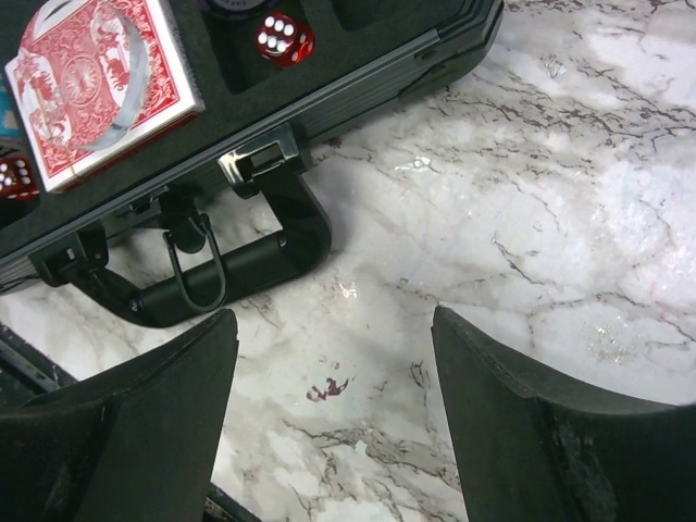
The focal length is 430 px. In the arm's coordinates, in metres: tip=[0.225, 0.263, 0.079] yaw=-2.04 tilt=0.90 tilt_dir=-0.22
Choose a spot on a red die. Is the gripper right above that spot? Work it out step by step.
Red die: at (284, 38)
Where the gripper would land: (380, 302)
Gap right in the picture ≈ -0.025 m
Gap up in the picture ≈ 0.109 m
Picture right, in the arm's axes = (cos(yaw), sin(yaw)) = (cos(-2.04), sin(-2.04)) = (-0.452, -0.892)
Picture up, in the arm's axes = (-sin(yaw), cos(yaw)) = (0.892, -0.452)
Move = gap right × picture right + gap up × picture up = -0.025 × (-0.452, -0.892) + 0.109 × (0.892, -0.452) = (0.109, -0.027) m
Goal = tip + move = (0.225, 0.263) + (0.109, -0.027) = (0.334, 0.236) m
Distance to move = √(0.109² + (-0.027)²) = 0.112 m
Lined up (within 0.02 m)? 0.112 ≥ 0.02, so no
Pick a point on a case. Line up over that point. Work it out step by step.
Case: at (385, 53)
Where the gripper would land: (380, 302)
Gap right in the picture ≈ 0.017 m
Gap up in the picture ≈ 0.095 m
Picture right, in the arm's axes = (cos(yaw), sin(yaw)) = (cos(-2.04), sin(-2.04)) = (-0.452, -0.892)
Picture up, in the arm's axes = (-sin(yaw), cos(yaw)) = (0.892, -0.452)
Move = gap right × picture right + gap up × picture up = 0.017 × (-0.452, -0.892) + 0.095 × (0.892, -0.452) = (0.077, -0.058) m
Goal = tip + move = (0.225, 0.263) + (0.077, -0.058) = (0.302, 0.205) m
Distance to move = √(0.077² + (-0.058)²) = 0.096 m
Lined up before the move (within 0.02 m)? 0.096 ≥ 0.02, so no
